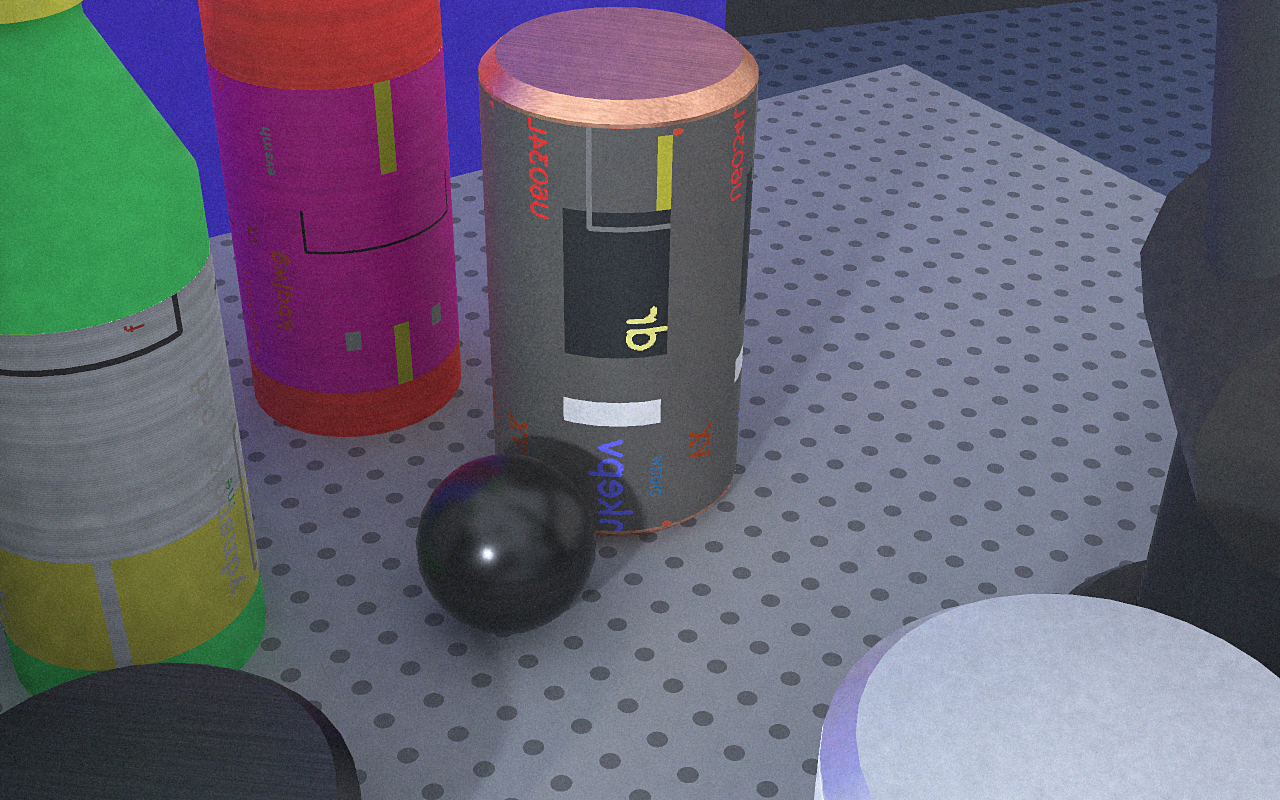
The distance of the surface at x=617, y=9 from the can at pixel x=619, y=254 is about 2.8 in.
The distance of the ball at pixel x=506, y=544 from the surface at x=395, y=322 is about 4.0 in.
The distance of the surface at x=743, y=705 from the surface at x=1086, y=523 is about 4.6 in.
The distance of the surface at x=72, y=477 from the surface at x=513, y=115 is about 4.8 in.
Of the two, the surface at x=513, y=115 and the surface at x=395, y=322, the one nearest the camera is the surface at x=513, y=115.
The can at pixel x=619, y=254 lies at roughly 14.3 in from the camera.
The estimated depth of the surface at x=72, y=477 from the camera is 12.6 in.
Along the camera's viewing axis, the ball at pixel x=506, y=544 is 14.1 in out.
